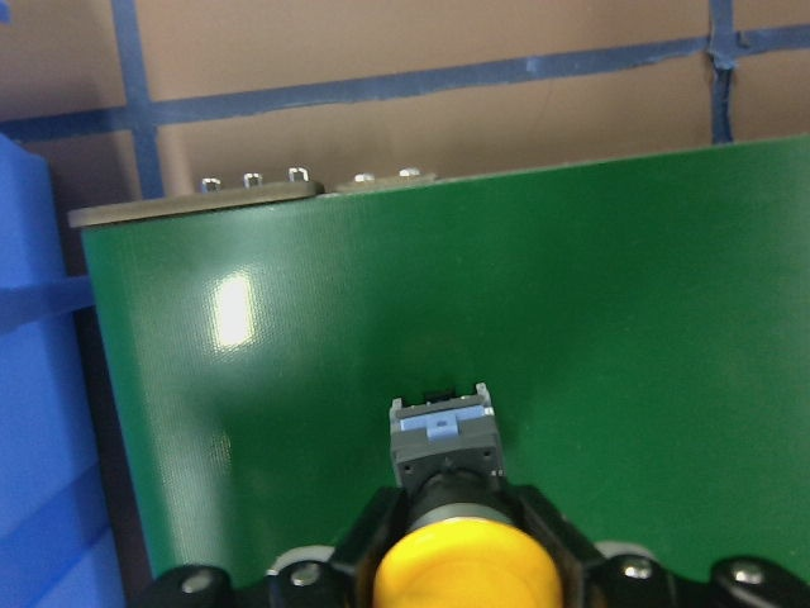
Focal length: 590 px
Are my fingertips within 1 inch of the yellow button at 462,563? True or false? False.
